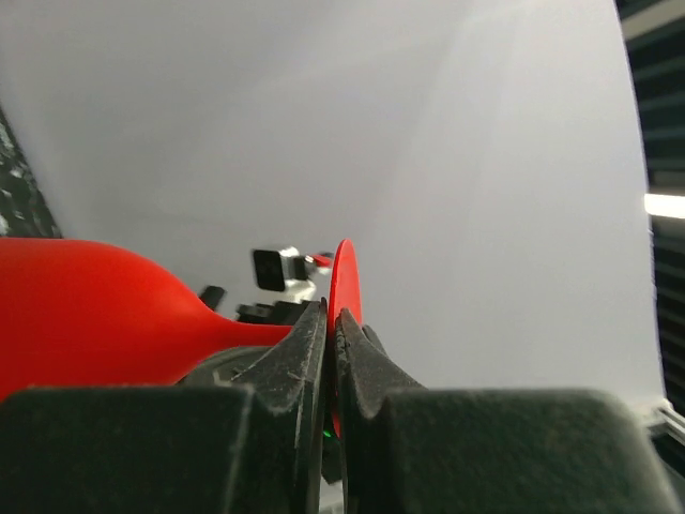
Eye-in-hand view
> The spot at (402,285) from the spot at (431,215), distance? In mm, please. Answer in a sentence.
That's roughly 130 mm.
> The spot at (637,298) from the spot at (510,179), distance? In mm, please. Answer in a sentence.
That's roughly 341 mm.
> The spot at (249,382) from the spot at (574,341), distance? In mm, please. Answer in a sentence.
That's roughly 847 mm.
